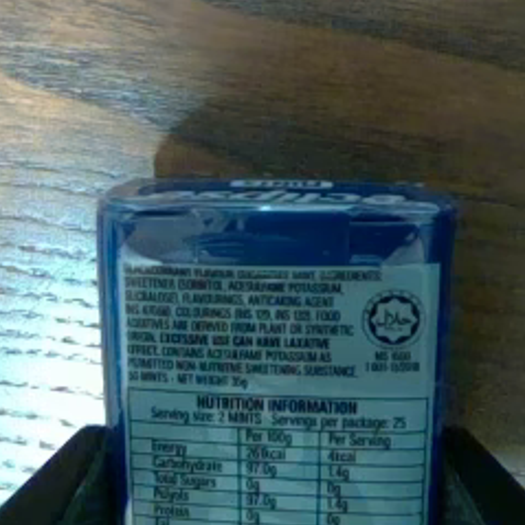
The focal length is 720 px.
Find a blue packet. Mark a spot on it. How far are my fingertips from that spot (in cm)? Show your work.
Where the fingertips would meet: at (259, 466), depth ≈ 9.5 cm
Blue packet: at (277, 277), depth ≈ 7.5 cm
Forward = object depth - fingertip depth = 7.5 - 9.5 = -2.0 cm
Right of the fingertips ≈ 0.2 cm
Down from the fingertips ≈ -2.7 cm
Straight-line distance = √(forward² + right² + down²) = √((-2.0)² + 0.2² + (-2.7)²) = 3.4 cm
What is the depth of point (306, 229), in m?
0.07
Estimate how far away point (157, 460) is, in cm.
8.0
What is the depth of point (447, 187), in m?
0.10
